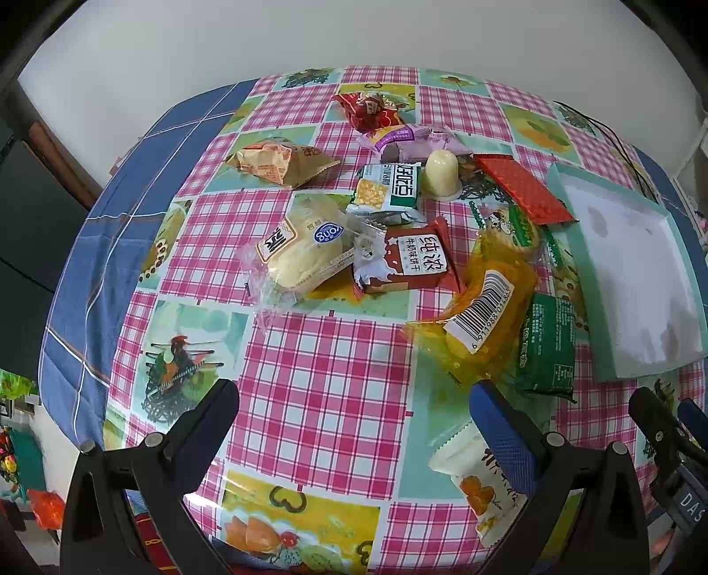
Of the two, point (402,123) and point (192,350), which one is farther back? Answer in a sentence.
The farther one is point (402,123).
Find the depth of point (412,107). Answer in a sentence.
Point (412,107) sits about 286 mm away.
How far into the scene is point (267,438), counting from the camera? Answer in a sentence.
I'd say 169 mm.
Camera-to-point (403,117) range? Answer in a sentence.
Its depth is about 279 mm.
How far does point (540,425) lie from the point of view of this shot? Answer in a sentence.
It's about 152 mm away.
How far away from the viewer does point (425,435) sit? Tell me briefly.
Estimated at 160 mm.
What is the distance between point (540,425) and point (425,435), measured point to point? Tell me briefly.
~92 mm
